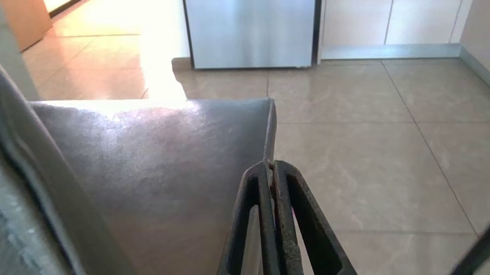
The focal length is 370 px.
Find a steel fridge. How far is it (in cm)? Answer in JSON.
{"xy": [250, 21], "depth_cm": 176.7}
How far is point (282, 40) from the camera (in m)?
1.815
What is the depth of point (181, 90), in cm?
180.2
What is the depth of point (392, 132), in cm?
142.4
